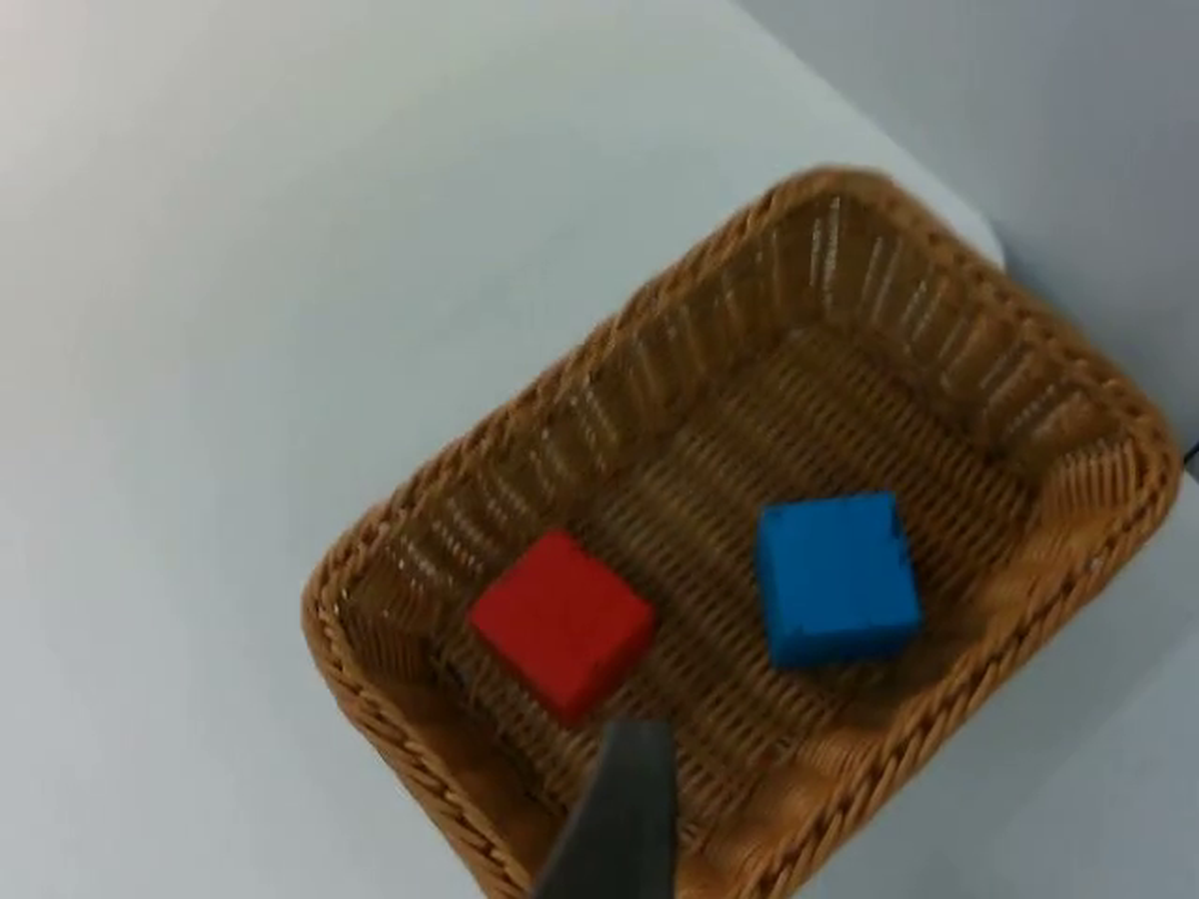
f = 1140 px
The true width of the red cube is 6.0 cm.
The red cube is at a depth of 40.8 cm.
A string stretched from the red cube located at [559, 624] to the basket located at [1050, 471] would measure 21.1 cm.
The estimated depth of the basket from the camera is 46.4 cm.
